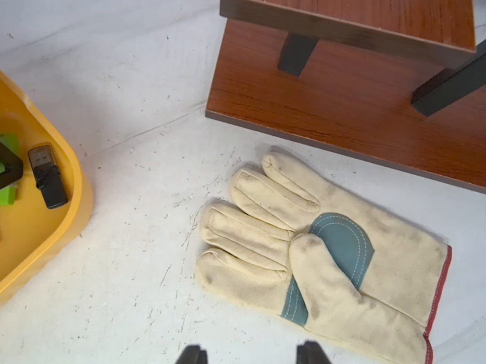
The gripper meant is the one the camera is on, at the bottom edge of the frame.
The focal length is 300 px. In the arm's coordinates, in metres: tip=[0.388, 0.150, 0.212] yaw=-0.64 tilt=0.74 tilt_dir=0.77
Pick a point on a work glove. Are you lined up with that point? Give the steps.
Work glove: at (349, 279)
Where the gripper would land if lowered straight down: (221, 304)
Gap right in the image ≈ 0.125 m
Gap up in the image ≈ 0.022 m
Image right, in the arm's axes = (cos(yaw), sin(yaw)) = (cos(-0.64), sin(-0.64)) = (0.802, -0.597)
Image up, in the arm's axes = (-sin(yaw), cos(yaw)) = (0.597, 0.802)
Move = gap right * image right + gap up * image up = 0.125 * (0.802, -0.597) + 0.022 * (0.597, 0.802) = (0.113, -0.057) m
New position = tip + move = (0.388, 0.150) + (0.113, -0.057) = (0.501, 0.093) m
Distance to move = sqrt(0.113^2 + (-0.057)^2) = 0.127 m
Lined up (within 0.02 m)? 0.127 >= 0.02, so no
